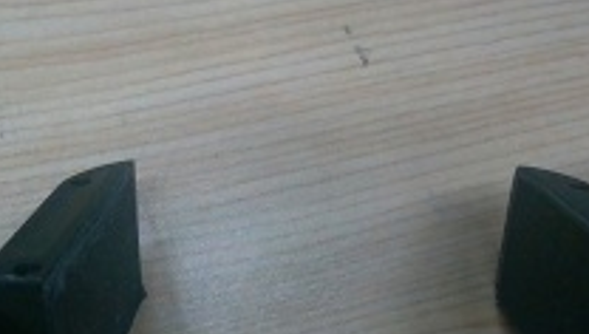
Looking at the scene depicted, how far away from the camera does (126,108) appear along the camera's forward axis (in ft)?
0.409

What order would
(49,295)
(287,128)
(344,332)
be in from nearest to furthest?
(49,295) < (344,332) < (287,128)

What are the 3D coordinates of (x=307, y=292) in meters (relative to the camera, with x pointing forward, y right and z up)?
(0.108, 0.002, -0.022)

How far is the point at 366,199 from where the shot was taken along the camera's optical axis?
0.385ft

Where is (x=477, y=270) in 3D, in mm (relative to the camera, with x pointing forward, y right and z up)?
(111, 33, -19)

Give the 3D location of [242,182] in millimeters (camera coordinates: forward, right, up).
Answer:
(118, -10, -3)

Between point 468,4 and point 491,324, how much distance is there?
0.244ft

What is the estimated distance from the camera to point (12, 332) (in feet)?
0.199

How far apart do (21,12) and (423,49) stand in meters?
0.090

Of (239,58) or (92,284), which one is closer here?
(92,284)

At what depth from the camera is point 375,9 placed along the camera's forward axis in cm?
14.1

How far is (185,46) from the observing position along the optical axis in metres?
0.133

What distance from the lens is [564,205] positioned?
0.078 m

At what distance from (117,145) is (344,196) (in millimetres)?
46

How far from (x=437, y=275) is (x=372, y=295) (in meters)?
0.013

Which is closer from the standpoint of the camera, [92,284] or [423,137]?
[92,284]

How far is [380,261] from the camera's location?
0.365 feet

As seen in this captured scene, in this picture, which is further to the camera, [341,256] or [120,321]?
[341,256]

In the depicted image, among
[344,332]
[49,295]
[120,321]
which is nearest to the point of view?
[49,295]

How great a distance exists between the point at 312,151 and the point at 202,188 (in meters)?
0.023

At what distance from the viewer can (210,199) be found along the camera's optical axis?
116 millimetres

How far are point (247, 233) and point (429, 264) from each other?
3.3cm

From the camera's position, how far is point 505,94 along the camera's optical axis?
131 millimetres
